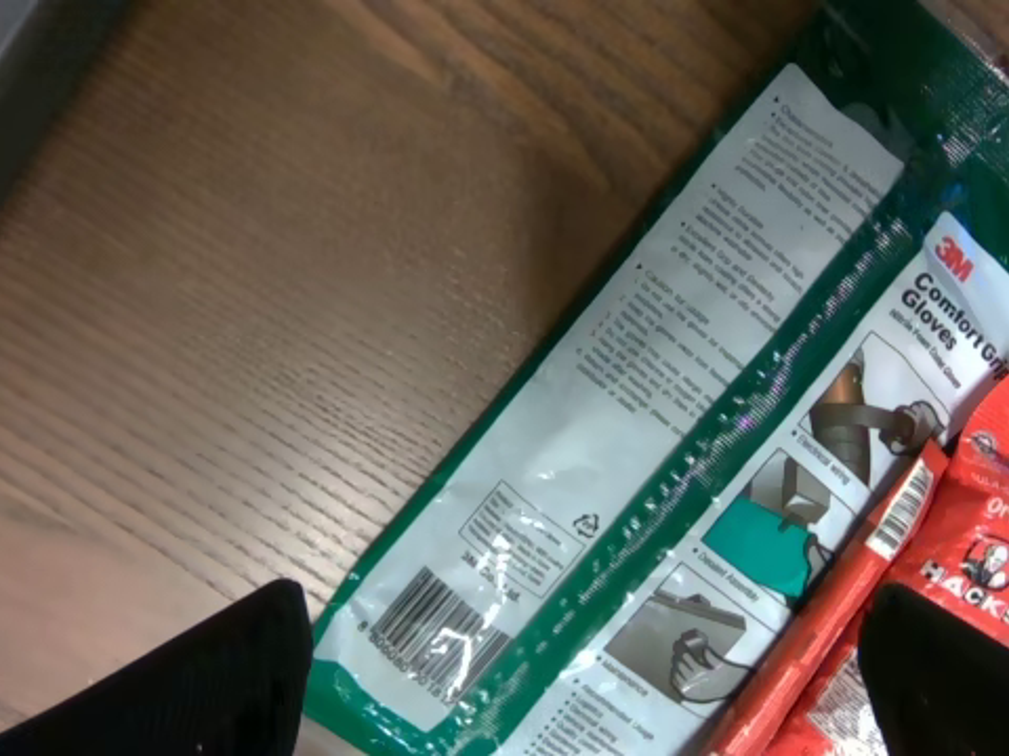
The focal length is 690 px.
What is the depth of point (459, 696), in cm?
21.9
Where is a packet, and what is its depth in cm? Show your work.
Pixel: (797, 328)
Edge pixels: (578, 306), (830, 553)
Size in the image = sqrt((830 - 578)^2 + (553 - 306)^2) = 353 px
Real size ≈ 11.4 cm
Distance = focal length * real size / size in the image = 690 * 11.4 / 353 = 22.3 cm
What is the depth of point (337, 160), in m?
0.213
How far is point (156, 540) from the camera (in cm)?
22.1
